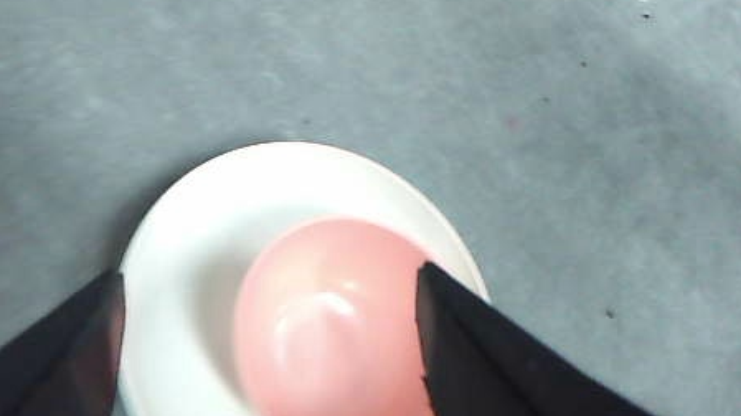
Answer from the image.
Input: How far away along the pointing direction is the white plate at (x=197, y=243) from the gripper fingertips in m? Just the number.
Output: 0.245
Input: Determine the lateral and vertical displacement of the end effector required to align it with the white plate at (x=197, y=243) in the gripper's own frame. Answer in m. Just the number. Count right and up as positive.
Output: [-0.042, -0.137]
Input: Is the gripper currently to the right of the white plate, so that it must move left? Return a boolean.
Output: True
